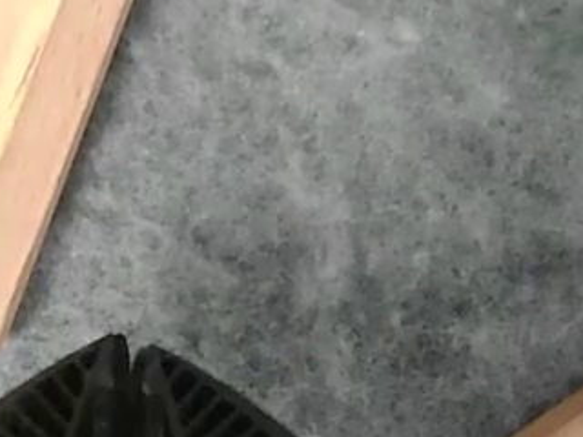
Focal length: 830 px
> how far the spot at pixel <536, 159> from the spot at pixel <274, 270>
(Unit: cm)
5 cm
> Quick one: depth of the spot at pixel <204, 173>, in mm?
142 mm
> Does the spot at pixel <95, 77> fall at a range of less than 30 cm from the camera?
yep
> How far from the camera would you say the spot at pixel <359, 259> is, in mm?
147 mm
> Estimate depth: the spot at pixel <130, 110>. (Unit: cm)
14 cm
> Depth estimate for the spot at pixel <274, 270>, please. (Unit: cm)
14 cm
